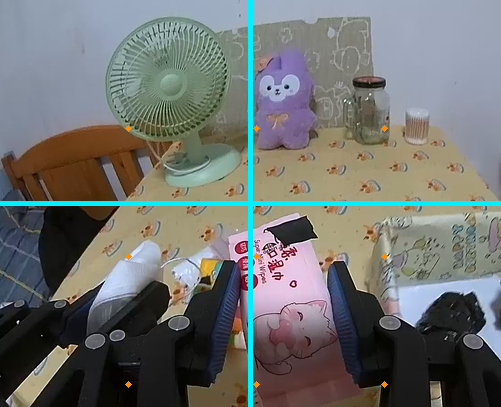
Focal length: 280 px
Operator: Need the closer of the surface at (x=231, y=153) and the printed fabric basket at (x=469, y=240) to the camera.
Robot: printed fabric basket at (x=469, y=240)
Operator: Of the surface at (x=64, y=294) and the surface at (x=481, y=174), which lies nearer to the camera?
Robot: surface at (x=64, y=294)
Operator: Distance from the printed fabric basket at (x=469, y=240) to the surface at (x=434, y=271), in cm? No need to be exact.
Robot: 5
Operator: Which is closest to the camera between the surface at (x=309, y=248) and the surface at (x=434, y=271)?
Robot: surface at (x=309, y=248)
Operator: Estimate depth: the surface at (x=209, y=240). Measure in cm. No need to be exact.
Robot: 41
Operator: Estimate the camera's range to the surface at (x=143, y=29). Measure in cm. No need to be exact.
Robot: 36
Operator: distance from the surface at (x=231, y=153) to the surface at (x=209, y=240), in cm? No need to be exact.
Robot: 26
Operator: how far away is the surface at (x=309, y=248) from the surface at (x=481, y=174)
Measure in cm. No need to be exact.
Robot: 86
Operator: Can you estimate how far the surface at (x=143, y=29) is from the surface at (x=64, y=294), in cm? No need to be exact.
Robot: 43
